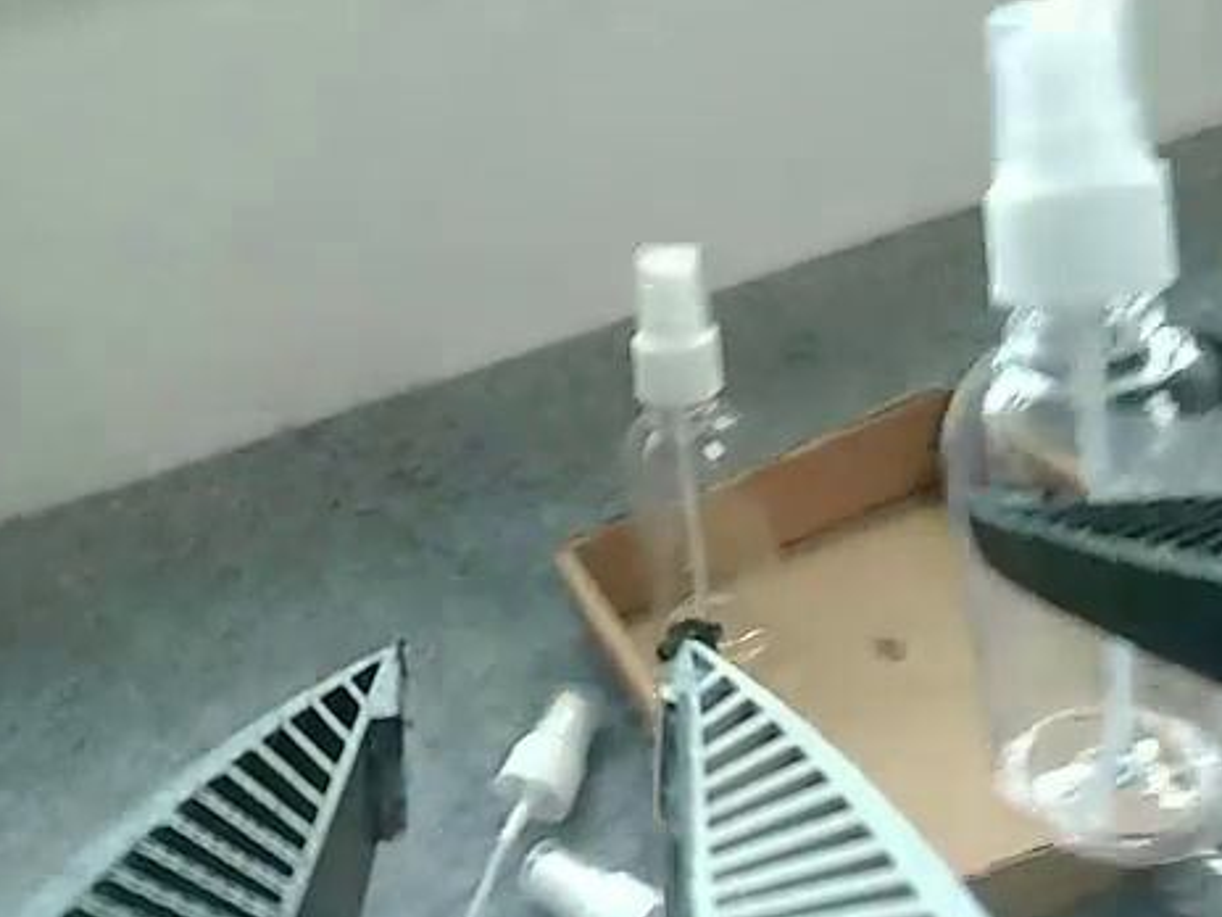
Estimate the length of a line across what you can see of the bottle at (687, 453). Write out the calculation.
Physical size ≈ 3.0 cm
Opposite edges: (627, 465), (731, 446)
Size in pixels = sqrt((731 - 627)^2 + (465 - 446)^2) = 106 px
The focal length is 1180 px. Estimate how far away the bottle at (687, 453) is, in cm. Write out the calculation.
Depth = focal length * physical size / size in pixels = 1180 * 3.0 / 106 = 33.4 cm
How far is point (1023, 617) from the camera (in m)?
0.188
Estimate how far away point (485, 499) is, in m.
0.469
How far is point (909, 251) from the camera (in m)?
0.515
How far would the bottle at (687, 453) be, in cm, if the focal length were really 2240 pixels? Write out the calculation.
Depth = focal length * physical size / size in pixels = 2240 * 3.0 / 106 = 63.4 cm
